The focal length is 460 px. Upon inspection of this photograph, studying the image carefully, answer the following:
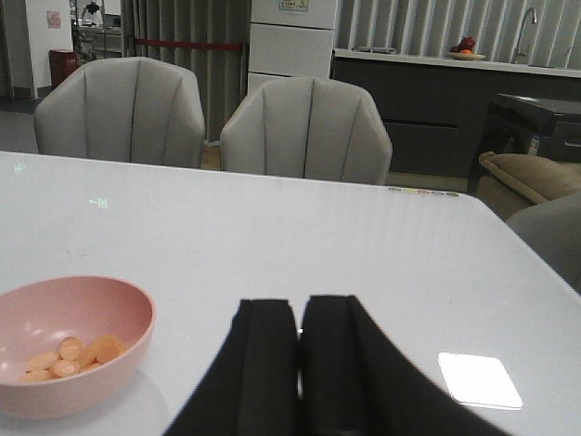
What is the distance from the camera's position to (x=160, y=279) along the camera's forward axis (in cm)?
51.4

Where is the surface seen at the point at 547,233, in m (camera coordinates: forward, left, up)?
(0.682, -0.378, -0.023)

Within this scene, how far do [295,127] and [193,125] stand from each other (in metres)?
0.277

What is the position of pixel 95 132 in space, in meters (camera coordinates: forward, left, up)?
(1.294, 0.554, 0.242)

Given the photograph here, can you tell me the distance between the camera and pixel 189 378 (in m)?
0.375

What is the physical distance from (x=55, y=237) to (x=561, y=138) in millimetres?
1477

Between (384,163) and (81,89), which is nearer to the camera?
(384,163)

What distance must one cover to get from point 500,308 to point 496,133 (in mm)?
1486

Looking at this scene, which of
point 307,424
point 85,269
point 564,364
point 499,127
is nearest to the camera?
point 307,424

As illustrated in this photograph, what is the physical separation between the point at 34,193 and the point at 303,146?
0.726 m

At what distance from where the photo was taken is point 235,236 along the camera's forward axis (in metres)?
0.634

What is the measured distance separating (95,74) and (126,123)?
0.500ft

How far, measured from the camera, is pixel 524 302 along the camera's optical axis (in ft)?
1.775

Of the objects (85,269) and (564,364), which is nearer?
(564,364)

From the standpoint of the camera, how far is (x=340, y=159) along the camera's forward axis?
1238mm

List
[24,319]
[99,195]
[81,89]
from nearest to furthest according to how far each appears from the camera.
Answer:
1. [24,319]
2. [99,195]
3. [81,89]

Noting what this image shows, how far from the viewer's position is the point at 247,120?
47.65 inches

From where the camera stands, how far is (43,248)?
55.6cm

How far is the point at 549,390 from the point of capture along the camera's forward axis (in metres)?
0.403

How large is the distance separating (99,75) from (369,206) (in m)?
0.913

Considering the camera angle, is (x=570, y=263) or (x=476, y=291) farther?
(x=570, y=263)

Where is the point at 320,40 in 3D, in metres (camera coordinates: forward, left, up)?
(2.630, -0.174, 1.026)

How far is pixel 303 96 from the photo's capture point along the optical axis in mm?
1269
